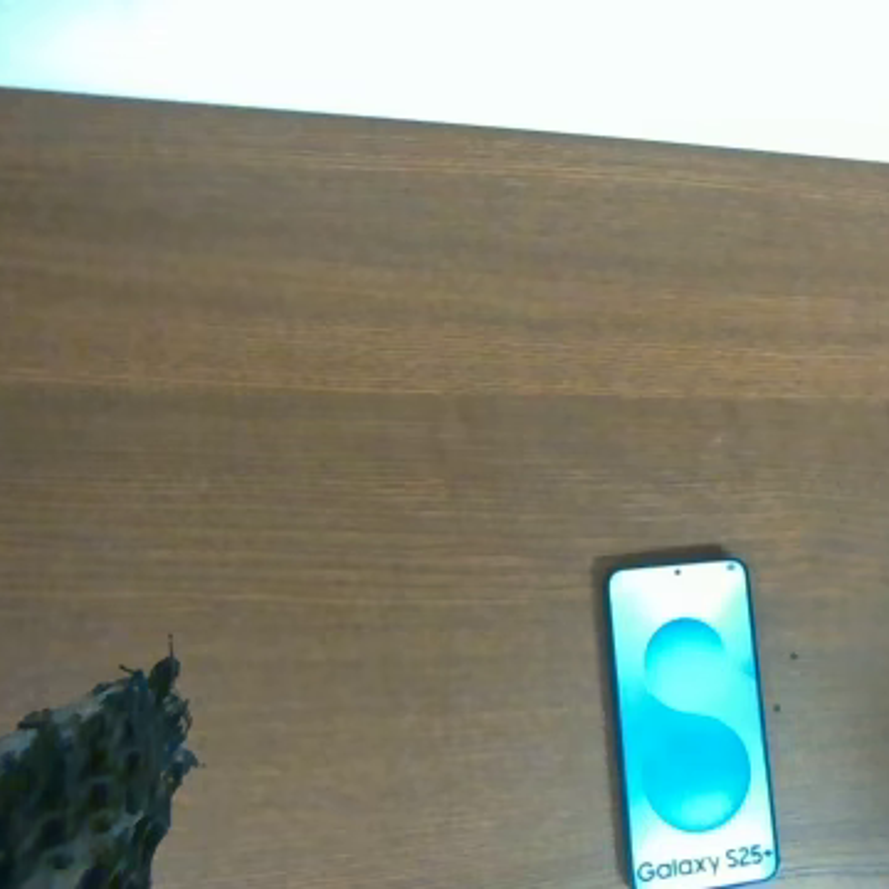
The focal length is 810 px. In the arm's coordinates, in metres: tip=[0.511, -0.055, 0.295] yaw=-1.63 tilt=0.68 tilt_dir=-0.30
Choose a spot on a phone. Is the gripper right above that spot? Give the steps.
Phone: at (680, 618)
Going straight down, the gripper lands at: (440, 636)
Error right in the image ≈ 0.119 m
Error up in the image ≈ 0.010 m
Image right, in the arm's axes = (cos(yaw), sin(yaw)) = (cos(-1.63), sin(-1.63)) = (-0.059, -0.998)
Image up, in the arm's axes = (-sin(yaw), cos(yaw)) = (0.998, -0.059)
Move = error right × image right + error up × image up = 0.119 × (-0.059, -0.998) + 0.010 × (0.998, -0.059) = (0.003, -0.119) m
New position = tip + move = (0.511, -0.055) + (0.003, -0.119) = (0.514, -0.174) m
Length of the move = √(0.003² + (-0.119)²) = 0.119 m
Lined up (within 0.02 m)? 0.119 ≥ 0.02, so no
